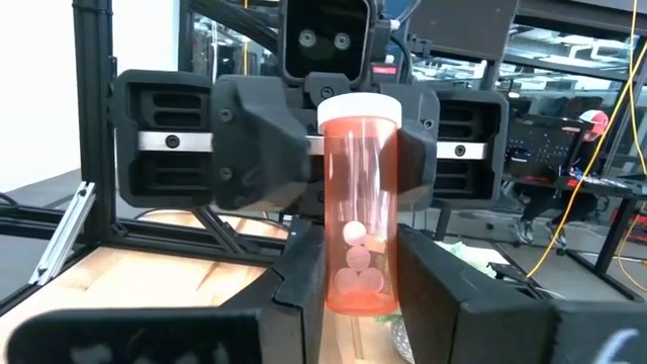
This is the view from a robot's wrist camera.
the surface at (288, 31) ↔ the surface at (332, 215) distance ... 0.1 metres
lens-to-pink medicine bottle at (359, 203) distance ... 0.1 metres
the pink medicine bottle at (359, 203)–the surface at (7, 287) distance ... 0.5 metres
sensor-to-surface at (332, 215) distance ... 0.1 metres
